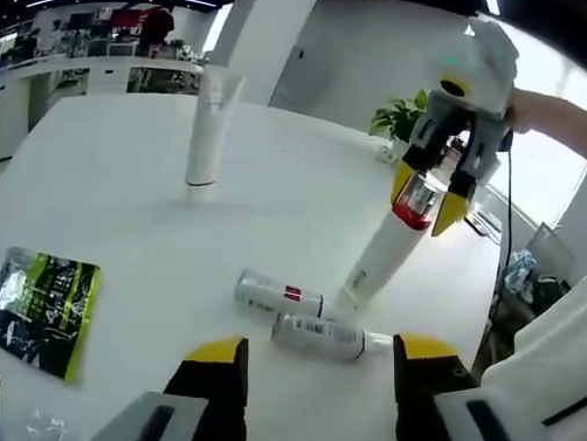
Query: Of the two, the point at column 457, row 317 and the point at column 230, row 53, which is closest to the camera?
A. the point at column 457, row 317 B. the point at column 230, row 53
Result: A
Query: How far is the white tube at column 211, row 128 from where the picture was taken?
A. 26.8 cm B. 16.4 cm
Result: A
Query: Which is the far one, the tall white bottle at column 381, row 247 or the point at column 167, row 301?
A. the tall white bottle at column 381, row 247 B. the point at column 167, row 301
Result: A
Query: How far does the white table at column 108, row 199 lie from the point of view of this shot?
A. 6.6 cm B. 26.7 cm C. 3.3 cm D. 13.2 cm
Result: B
